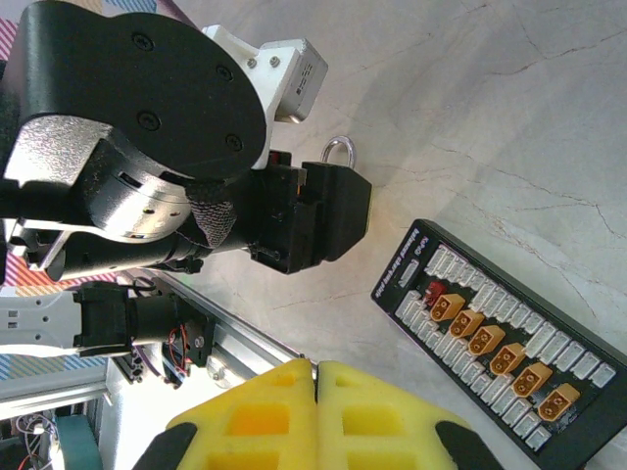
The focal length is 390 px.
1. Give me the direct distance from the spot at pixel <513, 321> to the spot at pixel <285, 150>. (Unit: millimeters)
260 millimeters
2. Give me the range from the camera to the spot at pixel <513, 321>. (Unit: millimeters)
202 millimeters
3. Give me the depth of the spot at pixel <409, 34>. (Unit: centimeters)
28.2 centimeters
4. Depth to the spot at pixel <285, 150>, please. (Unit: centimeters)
38.4 centimeters
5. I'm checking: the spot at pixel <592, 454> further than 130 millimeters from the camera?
Yes
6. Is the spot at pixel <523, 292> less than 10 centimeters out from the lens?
No
